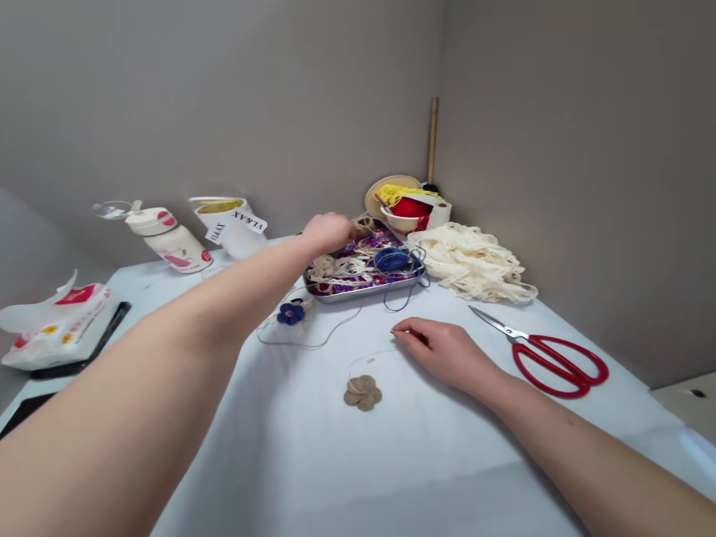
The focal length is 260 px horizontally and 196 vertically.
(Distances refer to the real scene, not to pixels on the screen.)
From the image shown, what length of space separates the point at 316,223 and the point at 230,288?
0.753 feet

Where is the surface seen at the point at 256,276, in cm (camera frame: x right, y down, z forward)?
(-10.4, 1.0, 26.0)

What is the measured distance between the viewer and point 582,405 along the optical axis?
0.962ft

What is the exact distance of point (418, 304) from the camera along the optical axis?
429mm

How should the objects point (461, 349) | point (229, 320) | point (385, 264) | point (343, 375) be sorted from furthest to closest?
point (385, 264)
point (343, 375)
point (461, 349)
point (229, 320)

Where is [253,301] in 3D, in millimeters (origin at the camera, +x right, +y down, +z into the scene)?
(-99, 42, 242)

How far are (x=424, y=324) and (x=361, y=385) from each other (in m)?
0.12

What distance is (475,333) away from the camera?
38.1 centimetres

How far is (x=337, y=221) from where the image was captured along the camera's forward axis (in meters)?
0.42

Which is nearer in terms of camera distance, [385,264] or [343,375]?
[343,375]

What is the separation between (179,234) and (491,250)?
0.56m

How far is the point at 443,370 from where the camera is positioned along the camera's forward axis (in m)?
0.29

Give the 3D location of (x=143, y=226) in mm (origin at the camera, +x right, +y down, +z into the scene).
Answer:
(-386, -101, 447)

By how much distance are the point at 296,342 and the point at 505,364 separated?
280 millimetres

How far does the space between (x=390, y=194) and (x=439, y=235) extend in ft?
0.58

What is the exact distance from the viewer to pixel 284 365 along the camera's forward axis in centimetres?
35.8

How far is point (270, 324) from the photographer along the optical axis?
1.372 ft

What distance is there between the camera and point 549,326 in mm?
376

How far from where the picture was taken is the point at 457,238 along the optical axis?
454mm

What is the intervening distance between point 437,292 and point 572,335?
0.18 m

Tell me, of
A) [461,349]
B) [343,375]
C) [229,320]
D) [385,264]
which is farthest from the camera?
[385,264]

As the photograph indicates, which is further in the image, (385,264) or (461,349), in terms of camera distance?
(385,264)
